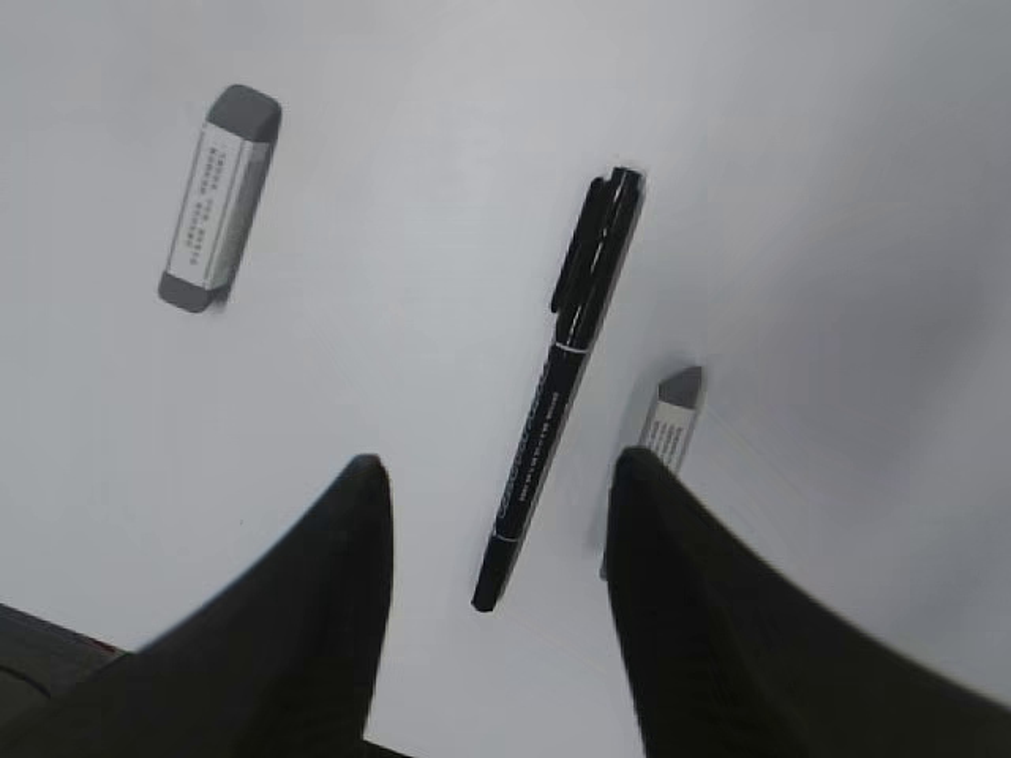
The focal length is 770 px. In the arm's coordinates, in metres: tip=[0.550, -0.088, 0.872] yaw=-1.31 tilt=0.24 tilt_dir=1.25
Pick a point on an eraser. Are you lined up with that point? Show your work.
Eraser: at (240, 130)
Going straight down, the gripper lands at: (564, 345)
Error right in the picture ~ -0.089 m
Error up in the picture ~ 0.055 m
Picture right, in the arm's axes = (cos(yaw), sin(yaw)) = (cos(-1.31), sin(-1.31)) = (0.258, -0.966)
Picture up, in the arm's axes = (-sin(yaw), cos(yaw)) = (0.966, 0.258)
Move = error right * picture right + error up * picture up = -0.089 * (0.258, -0.966) + 0.055 * (0.966, 0.258) = (0.030, 0.100) m
Goal = tip + move = (0.550, -0.088) + (0.030, 0.100) = (0.580, 0.012) m
Distance to move = sqrt(0.030**2 + 0.100**2) = 0.104 m
Lined up (within 0.02 m)? 0.104 >= 0.02, so no
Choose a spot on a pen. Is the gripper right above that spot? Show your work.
Pen: at (602, 232)
Going straight down, the gripper lands at: (564, 345)
Error right in the picture ~ 0.009 m
Error up in the picture ~ 0.031 m
Picture right, in the arm's axes = (cos(yaw), sin(yaw)) = (cos(-1.31), sin(-1.31)) = (0.258, -0.966)
Picture up, in the arm's axes = (-sin(yaw), cos(yaw)) = (0.966, 0.258)
Move = error right * picture right + error up * picture up = 0.009 * (0.258, -0.966) + 0.031 * (0.966, 0.258) = (0.032, -0.001) m
Goal = tip + move = (0.550, -0.088) + (0.032, -0.001) = (0.582, -0.089) m
Distance to move = sqrt(0.032**2 + (-0.001)**2) = 0.032 m
Lined up (within 0.02 m)? 0.032 >= 0.02, so no
